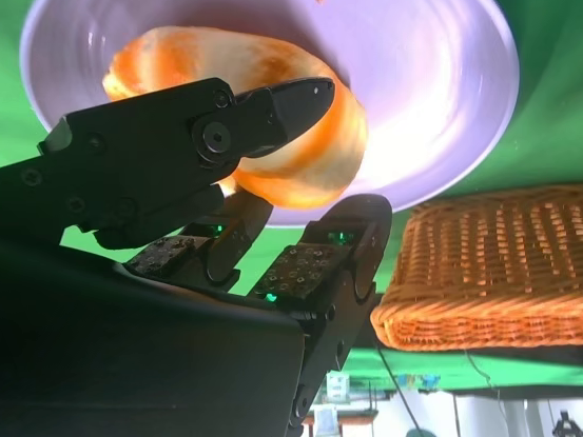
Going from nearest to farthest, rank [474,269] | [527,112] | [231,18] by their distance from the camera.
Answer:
[231,18] < [527,112] < [474,269]

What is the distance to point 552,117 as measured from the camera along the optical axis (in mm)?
197

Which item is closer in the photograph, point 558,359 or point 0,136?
point 0,136

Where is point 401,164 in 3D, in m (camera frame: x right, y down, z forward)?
(0.062, -0.030, 0.229)

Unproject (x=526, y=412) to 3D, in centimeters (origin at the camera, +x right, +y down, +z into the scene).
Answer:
(77.7, 64.2, 130.8)

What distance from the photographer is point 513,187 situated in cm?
26.2

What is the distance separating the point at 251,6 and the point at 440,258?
18.3 centimetres

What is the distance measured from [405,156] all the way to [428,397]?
1.65m

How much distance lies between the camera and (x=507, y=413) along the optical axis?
52.74 inches

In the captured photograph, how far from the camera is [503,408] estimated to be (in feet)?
4.40

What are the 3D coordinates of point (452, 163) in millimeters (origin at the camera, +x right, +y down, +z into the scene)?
(83, -28, 207)

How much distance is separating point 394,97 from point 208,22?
0.09 meters

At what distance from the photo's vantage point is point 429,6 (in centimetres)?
14.3

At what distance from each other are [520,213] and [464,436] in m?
1.59

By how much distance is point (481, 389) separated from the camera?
39.19 inches

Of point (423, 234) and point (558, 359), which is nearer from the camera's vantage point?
point (423, 234)

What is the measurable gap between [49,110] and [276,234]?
18.4 centimetres

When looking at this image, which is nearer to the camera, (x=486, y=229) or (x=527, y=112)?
(x=527, y=112)

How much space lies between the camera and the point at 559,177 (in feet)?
0.82

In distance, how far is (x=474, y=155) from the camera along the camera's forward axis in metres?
0.19

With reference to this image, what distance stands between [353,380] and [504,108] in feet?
2.68

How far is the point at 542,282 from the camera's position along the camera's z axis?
0.21m

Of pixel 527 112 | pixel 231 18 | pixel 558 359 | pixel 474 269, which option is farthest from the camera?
pixel 558 359
